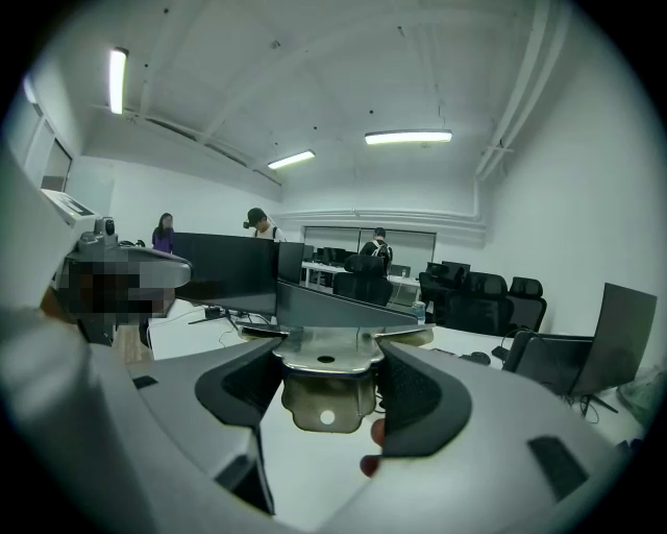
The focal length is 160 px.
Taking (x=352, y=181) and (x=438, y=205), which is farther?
(x=352, y=181)

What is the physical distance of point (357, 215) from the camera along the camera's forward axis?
136.38 inches

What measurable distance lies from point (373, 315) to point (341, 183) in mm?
3807

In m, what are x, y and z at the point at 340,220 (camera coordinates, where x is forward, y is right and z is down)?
(3.904, 0.145, -1.102)

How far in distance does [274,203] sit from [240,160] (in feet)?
5.36

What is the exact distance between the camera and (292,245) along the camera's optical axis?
822 mm

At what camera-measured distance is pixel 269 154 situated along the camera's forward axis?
130.94 inches

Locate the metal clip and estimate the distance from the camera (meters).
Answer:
(321,402), 0.065 meters

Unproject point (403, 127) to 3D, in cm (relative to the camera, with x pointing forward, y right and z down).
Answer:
(203.1, 116.6, -229.6)

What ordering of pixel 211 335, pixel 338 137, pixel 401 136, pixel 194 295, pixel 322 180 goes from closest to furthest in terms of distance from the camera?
pixel 211 335, pixel 194 295, pixel 401 136, pixel 338 137, pixel 322 180

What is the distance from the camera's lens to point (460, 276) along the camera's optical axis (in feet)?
6.45

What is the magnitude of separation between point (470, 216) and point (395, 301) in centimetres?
216.7

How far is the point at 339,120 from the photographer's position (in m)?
2.17

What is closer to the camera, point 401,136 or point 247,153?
point 401,136

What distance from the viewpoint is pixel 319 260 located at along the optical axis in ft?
13.89

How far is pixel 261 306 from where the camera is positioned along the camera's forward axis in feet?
2.31

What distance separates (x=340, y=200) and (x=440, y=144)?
8.017 ft

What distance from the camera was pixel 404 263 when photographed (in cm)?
344.3
